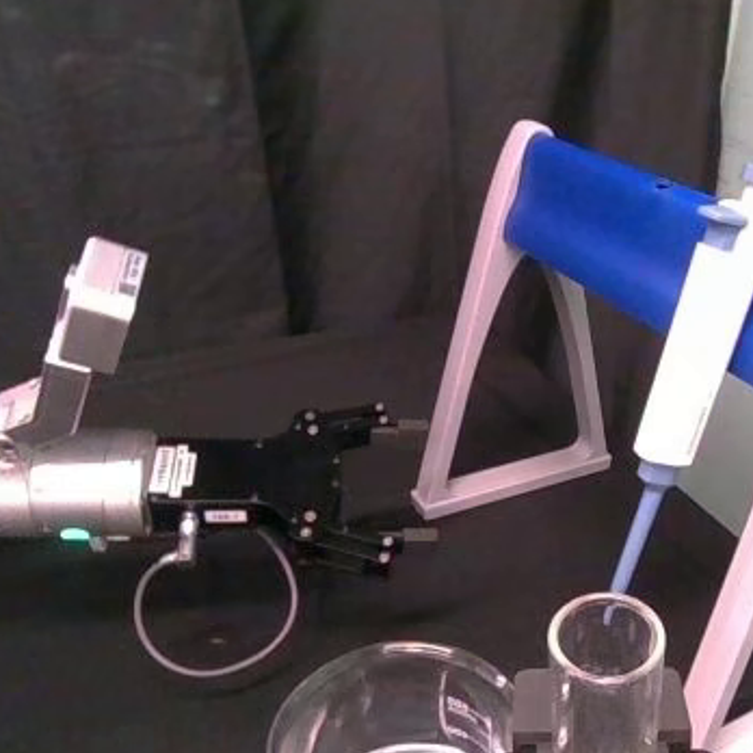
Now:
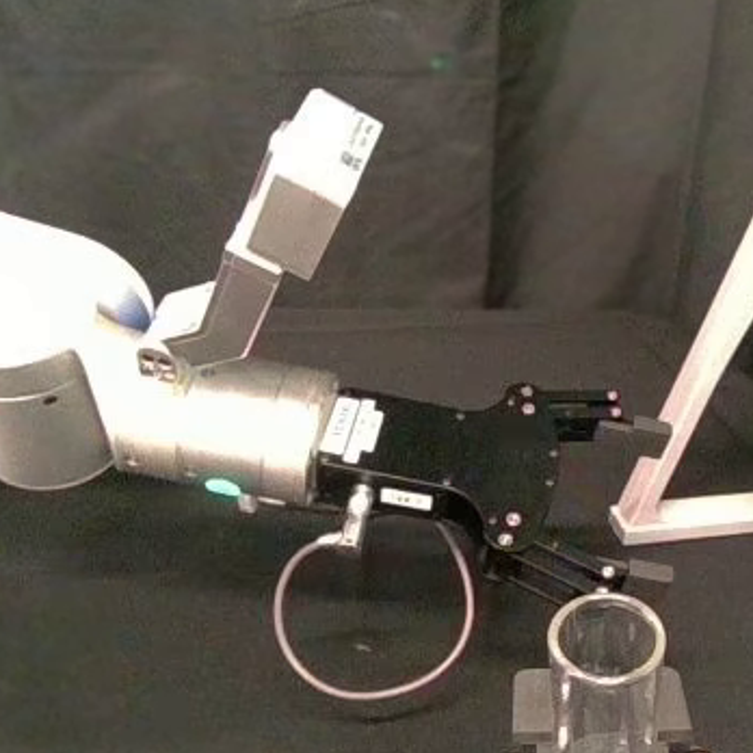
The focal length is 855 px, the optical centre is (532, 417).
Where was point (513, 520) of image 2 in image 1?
[310, 517]
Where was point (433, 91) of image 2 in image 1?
[206, 153]
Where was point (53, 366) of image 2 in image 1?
out of view
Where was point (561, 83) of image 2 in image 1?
[321, 129]
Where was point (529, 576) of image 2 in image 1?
[332, 557]
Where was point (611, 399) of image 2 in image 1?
[378, 410]
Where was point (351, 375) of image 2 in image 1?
[171, 419]
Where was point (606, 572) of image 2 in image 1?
[386, 542]
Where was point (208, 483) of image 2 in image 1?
[62, 534]
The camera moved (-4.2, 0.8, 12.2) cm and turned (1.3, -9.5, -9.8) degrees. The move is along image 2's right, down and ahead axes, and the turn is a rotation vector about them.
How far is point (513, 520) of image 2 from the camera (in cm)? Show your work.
Match in image 1: (310, 517)
Lens distortion: small
With the camera's turn undone = (310, 517) rotated by (-1.3, 9.5, 9.8) degrees = (440, 507)
Parallax in x = 440 - 513 = -73 px
Pixels from centre = 440 - 532 = -92 px
Depth = (focal length * move right - pixels from centre * move ahead) / parallax = (855 * (-4.2) - (-92) * 12.2) / (-73) = (-3591 - (-1122.4)) / (-73) = -2468.6 / (-73) = 33.8 cm
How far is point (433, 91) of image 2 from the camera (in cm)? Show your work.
Match in image 1: (206, 153)
Lens distortion: small
With the camera's turn undone = (206, 153) rotated by (-1.3, 9.5, 9.8) degrees = (406, 148)
Parallax in y = 148 - 91 = 57 px
Pixels from centre = 148 - 417 = -269 px
Depth = (focal length * move down - pixels from centre * move ahead) / parallax = (855 * 0.8 - (-269) * 12.2) / 57 = (684 - (-3281.8)) / 57 = 3965.8 / 57 = 69.6 cm
